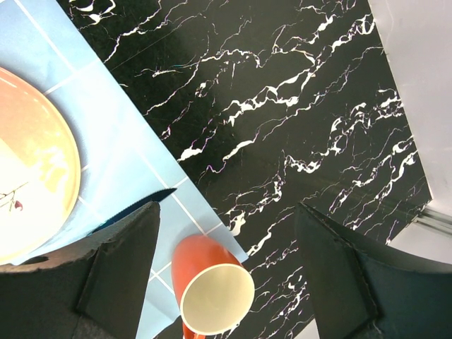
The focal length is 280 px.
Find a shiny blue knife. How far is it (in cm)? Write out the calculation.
Position in the image: (159, 195)
Edges: (99, 226), (175, 188)
Span in pixels = sqrt((175 - 99)^2 + (226 - 188)^2) = 85 px
True span ≈ 10.0 cm
Depth = focal length * true span / span in pixels = 280 * 10.0 / 85 = 32.9 cm
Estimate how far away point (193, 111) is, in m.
0.340
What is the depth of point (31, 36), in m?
0.265
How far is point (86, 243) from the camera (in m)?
0.090
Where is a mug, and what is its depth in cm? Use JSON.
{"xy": [214, 287], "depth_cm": 33.7}
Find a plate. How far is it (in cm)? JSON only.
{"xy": [39, 159], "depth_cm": 28.2}
